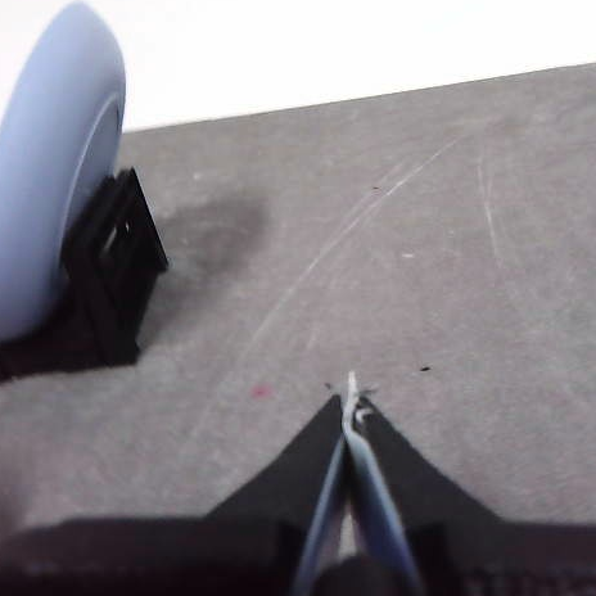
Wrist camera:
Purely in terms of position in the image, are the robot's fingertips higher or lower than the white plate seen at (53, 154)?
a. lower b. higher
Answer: a
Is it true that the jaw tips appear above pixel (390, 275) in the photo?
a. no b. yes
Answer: a
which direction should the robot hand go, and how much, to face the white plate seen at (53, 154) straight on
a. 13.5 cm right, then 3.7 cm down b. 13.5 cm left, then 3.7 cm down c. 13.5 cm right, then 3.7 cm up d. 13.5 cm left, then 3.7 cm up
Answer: d
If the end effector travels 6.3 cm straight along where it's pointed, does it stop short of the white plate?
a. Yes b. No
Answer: a
